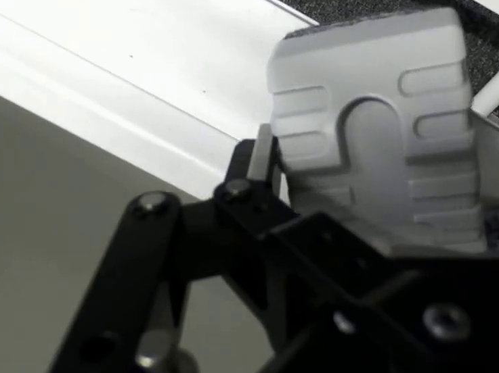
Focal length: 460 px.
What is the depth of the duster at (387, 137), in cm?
14.2
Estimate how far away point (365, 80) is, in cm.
14.2
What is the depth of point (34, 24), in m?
0.195
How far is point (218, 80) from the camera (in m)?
0.199
